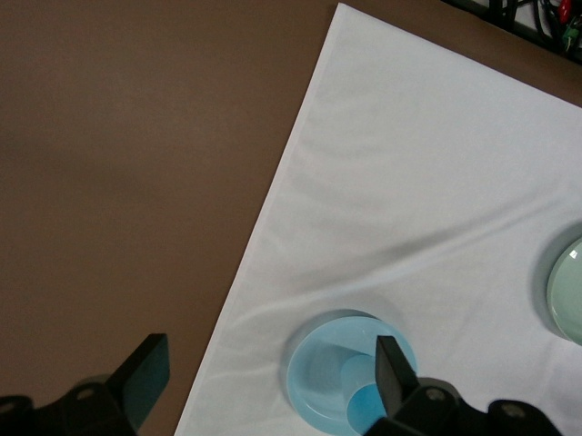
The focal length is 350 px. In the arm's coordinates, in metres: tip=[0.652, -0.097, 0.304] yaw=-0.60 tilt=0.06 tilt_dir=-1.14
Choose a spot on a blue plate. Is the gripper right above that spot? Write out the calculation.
Blue plate: pixel (344, 338)
Going straight down, the gripper lands at: (274, 241)
Offset right in the image ~ 0.094 m
Offset up in the image ~ -0.141 m
Image right, in the arm's axes = (cos(yaw), sin(yaw)) = (cos(-0.60), sin(-0.60)) = (0.825, -0.565)
Image up, in the arm's axes = (-sin(yaw), cos(yaw)) = (0.565, 0.825)
Move = offset right * image right + offset up * image up = 0.094 * (0.825, -0.565) + (-0.141) * (0.565, 0.825) = (-0.002, -0.169) m
Target = tip + move = (0.652, -0.097) + (-0.002, -0.169) = (0.650, -0.266) m
Length of the move = sqrt((-0.002)**2 + (-0.169)**2) = 0.169 m
Lined up (within 0.02 m)? 0.169 >= 0.02, so no
